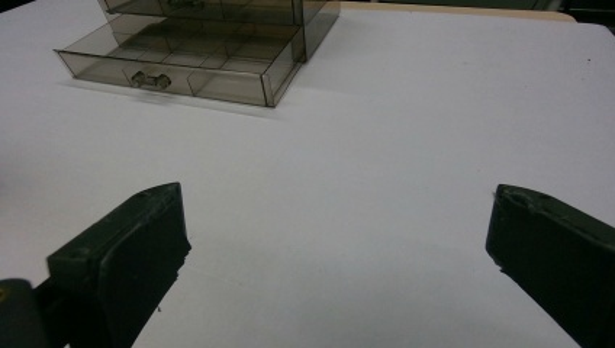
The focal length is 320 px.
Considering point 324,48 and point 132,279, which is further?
point 324,48

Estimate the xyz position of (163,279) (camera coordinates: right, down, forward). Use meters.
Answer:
(-0.034, 0.025, 0.075)

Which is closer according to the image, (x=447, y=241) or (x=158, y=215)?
(x=158, y=215)

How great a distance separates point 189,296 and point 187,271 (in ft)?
0.04

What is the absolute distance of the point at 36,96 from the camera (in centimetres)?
29.5

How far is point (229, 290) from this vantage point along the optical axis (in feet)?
0.49

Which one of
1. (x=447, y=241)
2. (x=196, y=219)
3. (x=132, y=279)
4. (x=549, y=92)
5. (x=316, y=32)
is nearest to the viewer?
(x=132, y=279)

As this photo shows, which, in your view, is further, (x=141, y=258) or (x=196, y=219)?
(x=196, y=219)

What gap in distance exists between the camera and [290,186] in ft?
0.64

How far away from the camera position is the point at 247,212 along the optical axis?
0.18 meters

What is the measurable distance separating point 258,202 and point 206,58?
0.668 feet

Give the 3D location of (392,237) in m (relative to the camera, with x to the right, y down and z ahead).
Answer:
(0.045, 0.033, 0.166)

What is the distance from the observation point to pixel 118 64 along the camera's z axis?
281 mm

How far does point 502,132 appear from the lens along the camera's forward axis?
0.22m

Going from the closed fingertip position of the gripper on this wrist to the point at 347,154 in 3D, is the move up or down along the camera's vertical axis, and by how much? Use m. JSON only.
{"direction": "up", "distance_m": 0.022}

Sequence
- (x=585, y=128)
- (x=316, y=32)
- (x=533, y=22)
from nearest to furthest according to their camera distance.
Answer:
(x=585, y=128) → (x=316, y=32) → (x=533, y=22)

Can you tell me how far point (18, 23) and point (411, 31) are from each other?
0.53 metres

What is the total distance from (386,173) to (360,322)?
0.307 feet

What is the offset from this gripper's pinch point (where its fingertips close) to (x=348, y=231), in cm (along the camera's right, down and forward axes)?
(1.4, 2.2, 5.8)

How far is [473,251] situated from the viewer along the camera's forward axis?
0.514ft

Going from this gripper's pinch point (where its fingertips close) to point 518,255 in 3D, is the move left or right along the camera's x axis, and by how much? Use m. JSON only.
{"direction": "right", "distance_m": 0.047}

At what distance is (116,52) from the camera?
0.35 m

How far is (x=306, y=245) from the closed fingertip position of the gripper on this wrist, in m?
0.06

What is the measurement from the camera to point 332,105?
254 millimetres

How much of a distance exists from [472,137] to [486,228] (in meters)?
0.08

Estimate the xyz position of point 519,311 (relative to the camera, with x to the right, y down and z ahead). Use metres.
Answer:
(0.093, 0.059, 0.136)

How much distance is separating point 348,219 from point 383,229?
19mm
